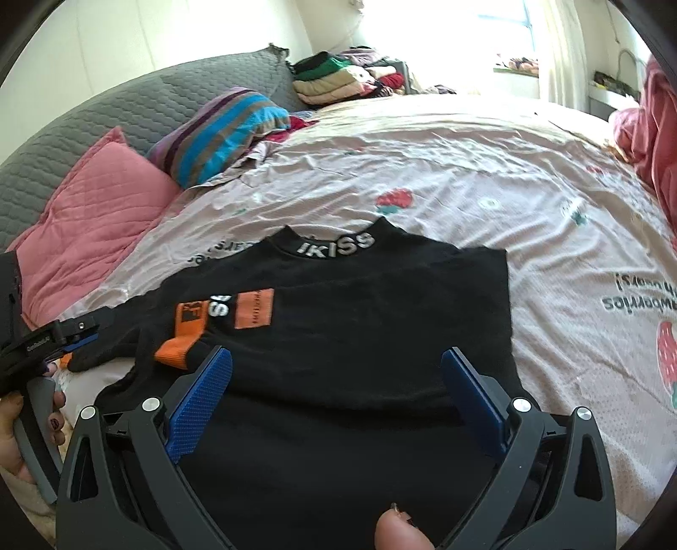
the spot at pixel (513, 137) z distance from camera (cm)	45
the spot at pixel (376, 186)/the spot at pixel (378, 89) farther from lens	spot at pixel (378, 89)
the spot at pixel (346, 457) camera distance (cm)	14
the spot at pixel (181, 366) camera distance (cm)	21
